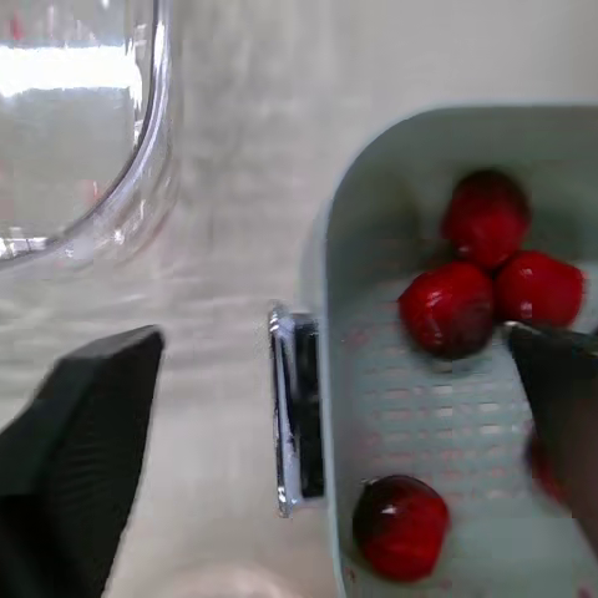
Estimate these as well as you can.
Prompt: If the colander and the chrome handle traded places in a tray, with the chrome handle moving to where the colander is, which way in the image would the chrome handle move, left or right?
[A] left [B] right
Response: B

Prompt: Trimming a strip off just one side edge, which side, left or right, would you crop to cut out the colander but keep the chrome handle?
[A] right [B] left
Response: A

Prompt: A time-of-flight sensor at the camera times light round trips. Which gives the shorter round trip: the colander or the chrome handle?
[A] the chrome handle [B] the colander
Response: A

